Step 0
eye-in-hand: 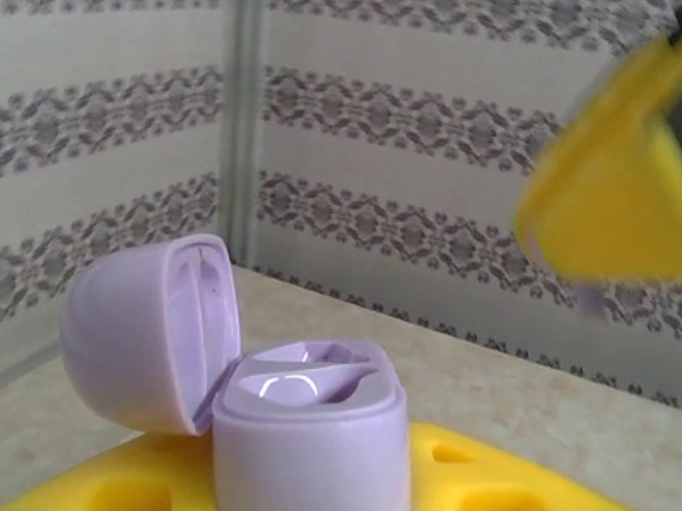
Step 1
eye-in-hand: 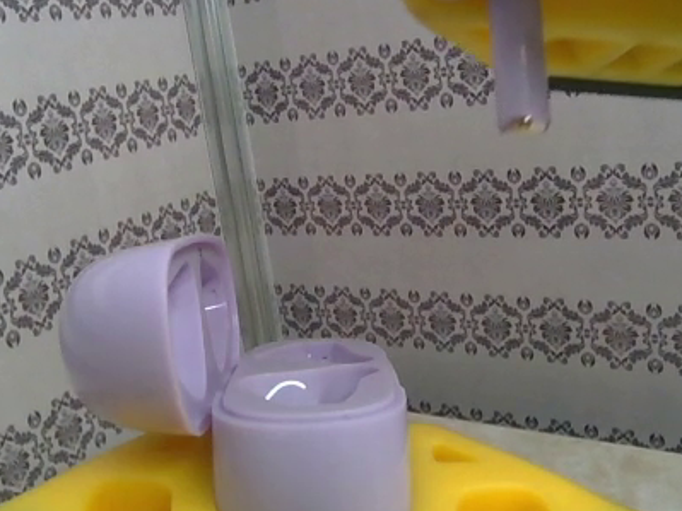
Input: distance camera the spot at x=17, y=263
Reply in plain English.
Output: 56.6cm from the camera.
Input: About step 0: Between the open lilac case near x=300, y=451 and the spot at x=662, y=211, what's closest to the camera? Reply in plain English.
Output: The open lilac case near x=300, y=451 is closest.
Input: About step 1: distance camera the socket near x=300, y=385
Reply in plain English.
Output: Around 7.2cm.
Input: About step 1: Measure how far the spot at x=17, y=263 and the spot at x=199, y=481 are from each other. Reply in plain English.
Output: About 56.1cm apart.
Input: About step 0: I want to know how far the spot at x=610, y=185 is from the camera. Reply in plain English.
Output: About 13.9cm.
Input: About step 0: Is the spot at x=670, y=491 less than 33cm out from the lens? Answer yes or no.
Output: no
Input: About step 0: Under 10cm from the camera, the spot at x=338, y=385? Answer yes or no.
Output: yes
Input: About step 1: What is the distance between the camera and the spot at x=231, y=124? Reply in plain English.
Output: 76.8cm, roughly.
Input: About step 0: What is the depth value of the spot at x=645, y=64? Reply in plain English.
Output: Maybe 17.4cm.
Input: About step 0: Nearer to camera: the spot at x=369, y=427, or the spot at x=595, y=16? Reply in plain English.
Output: the spot at x=369, y=427
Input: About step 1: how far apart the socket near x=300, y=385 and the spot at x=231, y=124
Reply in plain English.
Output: About 72.6cm, straight-line.
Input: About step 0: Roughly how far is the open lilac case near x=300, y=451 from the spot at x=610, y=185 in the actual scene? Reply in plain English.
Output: approx 10.3cm
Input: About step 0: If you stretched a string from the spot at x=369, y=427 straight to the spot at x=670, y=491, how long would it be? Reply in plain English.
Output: It's about 56.9cm.
